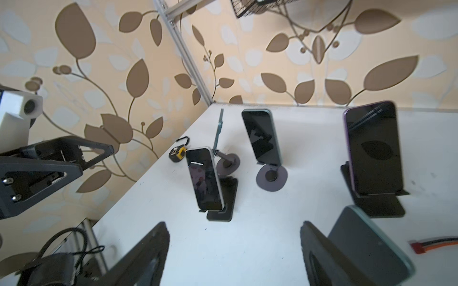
From which side should air be blown at the black stand at x=380, y=206 to move it toward the photo's middle, left or right? Answer in JSON. -> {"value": "right"}
Which vertical edge of the picture, left or right, is nearest to the black stand at x=380, y=206? Answer in JSON. -> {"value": "right"}
